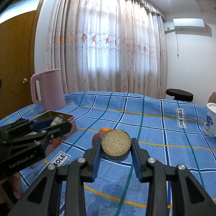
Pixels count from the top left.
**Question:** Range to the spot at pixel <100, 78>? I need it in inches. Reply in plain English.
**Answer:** The spot at pixel <100, 78> lies at roughly 52.8 inches from the camera.

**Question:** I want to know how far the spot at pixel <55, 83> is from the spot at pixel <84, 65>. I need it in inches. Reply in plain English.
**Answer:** The estimated distance from the spot at pixel <84, 65> to the spot at pixel <55, 83> is 29.5 inches.

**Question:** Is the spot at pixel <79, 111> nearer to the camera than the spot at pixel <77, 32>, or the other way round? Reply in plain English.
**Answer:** When the spot at pixel <77, 32> and the spot at pixel <79, 111> are compared by distance to the camera, the closer is the spot at pixel <79, 111>.

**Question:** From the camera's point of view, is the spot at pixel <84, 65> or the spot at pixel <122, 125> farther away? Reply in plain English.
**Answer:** Looking at the spot at pixel <122, 125> and the spot at pixel <84, 65>, the one further back is the spot at pixel <84, 65>.

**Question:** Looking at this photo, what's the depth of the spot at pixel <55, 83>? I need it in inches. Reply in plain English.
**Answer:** The distance between the lens and the spot at pixel <55, 83> is 18.2 inches.

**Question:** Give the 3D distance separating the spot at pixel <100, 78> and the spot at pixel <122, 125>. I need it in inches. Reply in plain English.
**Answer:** The estimated distance from the spot at pixel <122, 125> to the spot at pixel <100, 78> is 44.4 inches.

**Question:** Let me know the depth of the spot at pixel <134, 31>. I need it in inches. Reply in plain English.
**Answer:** From where the picture was taken, the spot at pixel <134, 31> is about 51.6 inches away.

